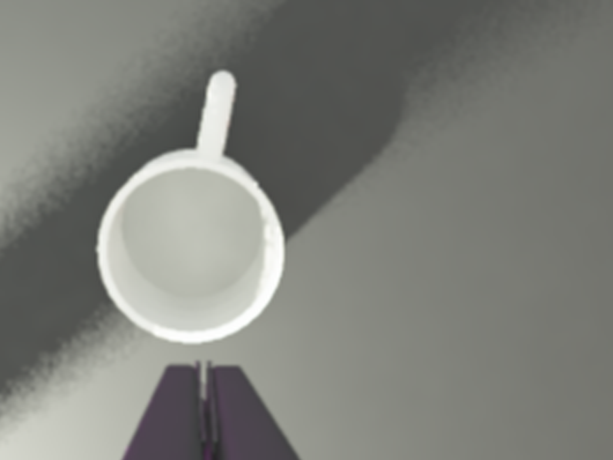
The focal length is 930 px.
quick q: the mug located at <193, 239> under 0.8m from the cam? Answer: Yes.
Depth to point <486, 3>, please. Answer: 0.444m.
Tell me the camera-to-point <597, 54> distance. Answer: 0.453m.
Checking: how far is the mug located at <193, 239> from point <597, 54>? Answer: 0.206m.
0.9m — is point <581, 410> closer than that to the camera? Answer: Yes.
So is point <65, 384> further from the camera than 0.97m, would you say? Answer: No.
